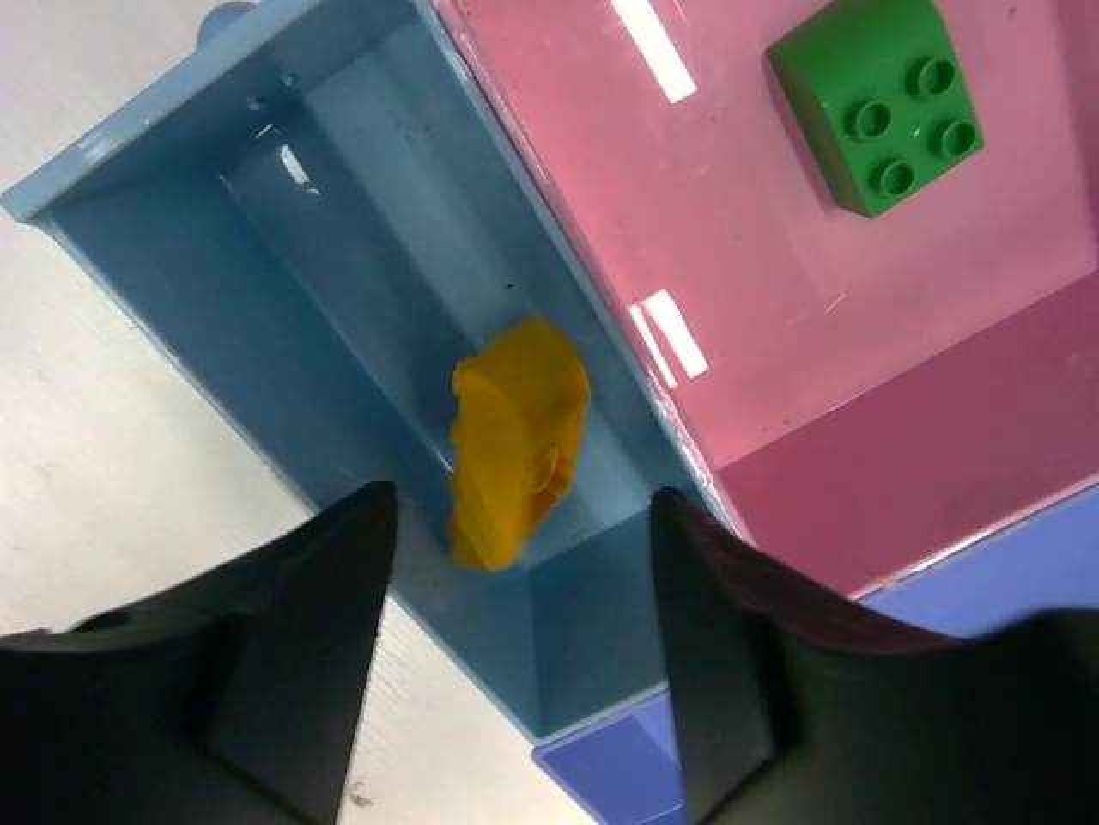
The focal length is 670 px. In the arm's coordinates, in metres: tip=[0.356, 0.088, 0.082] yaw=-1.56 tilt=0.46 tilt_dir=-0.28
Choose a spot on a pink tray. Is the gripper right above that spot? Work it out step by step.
Pink tray: pixel (883, 382)
Where the gripper would land: (512, 472)
Gap right in the picture ≈ 0.125 m
Gap up in the picture ≈ -0.001 m
Picture right, in the arm's axes = (cos(yaw), sin(yaw)) = (cos(-1.56), sin(-1.56)) = (0.011, -1.000)
Picture up, in the arm's axes = (-sin(yaw), cos(yaw)) = (1.000, 0.011)
Move = gap right · picture right + gap up · picture up = 0.125 · (0.011, -1.000) + (-0.001) · (1.000, 0.011) = (0.000, -0.125) m
Goal = tip + move = (0.356, 0.088) + (0.000, -0.125) = (0.356, -0.037) m
Distance to move = √(0.000² + (-0.125)²) = 0.125 m
Lined up (within 0.02 m)? 0.125 ≥ 0.02, so no
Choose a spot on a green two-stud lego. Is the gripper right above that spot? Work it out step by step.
Green two-stud lego: pixel (868, 73)
Where the gripper would land: (512, 472)
Gap right in the picture ≈ 0.086 m
Gap up in the picture ≈ 0.087 m
Picture right, in the arm's axes = (cos(yaw), sin(yaw)) = (cos(-1.56), sin(-1.56)) = (0.011, -1.000)
Picture up, in the arm's axes = (-sin(yaw), cos(yaw)) = (1.000, 0.011)
Move = gap right · picture right + gap up · picture up = 0.086 · (0.011, -1.000) + 0.087 · (1.000, 0.011) = (0.088, -0.085) m
Goal = tip + move = (0.356, 0.088) + (0.088, -0.085) = (0.444, 0.003) m
Distance to move = √(0.088² + (-0.085)²) = 0.122 m
Lined up (within 0.02 m)? 0.122 ≥ 0.02, so no
